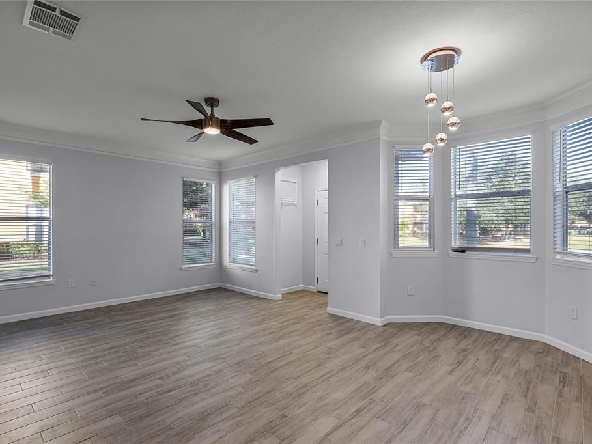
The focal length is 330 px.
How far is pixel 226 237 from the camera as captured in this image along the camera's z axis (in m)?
7.07

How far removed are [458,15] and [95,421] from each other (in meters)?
3.75

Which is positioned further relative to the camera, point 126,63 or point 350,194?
point 350,194

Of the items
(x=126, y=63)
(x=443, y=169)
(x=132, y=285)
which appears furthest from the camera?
(x=132, y=285)

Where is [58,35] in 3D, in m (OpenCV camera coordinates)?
(-1.75, -1.38, 2.44)

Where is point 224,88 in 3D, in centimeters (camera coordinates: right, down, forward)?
(-73, -136, 337)

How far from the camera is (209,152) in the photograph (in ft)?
20.4

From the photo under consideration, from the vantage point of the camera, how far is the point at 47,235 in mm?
5014

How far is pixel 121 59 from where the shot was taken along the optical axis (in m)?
2.80

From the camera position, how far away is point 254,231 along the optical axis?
259 inches

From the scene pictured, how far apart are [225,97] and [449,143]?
10.0 ft

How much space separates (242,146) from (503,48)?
414 cm

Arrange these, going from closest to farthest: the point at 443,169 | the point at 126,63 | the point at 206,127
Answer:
the point at 126,63 → the point at 206,127 → the point at 443,169

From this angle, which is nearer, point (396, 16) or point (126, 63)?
point (396, 16)

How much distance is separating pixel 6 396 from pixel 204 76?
3184mm

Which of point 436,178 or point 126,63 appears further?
point 436,178

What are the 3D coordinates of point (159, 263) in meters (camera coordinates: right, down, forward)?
(-2.56, 0.78, 6.19)

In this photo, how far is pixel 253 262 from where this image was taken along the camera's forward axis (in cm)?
661

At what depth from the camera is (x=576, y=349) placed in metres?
3.44

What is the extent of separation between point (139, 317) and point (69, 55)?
11.7ft

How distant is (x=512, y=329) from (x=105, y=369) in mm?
4589

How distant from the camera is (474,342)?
3848mm

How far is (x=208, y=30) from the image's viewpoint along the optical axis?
2.39m
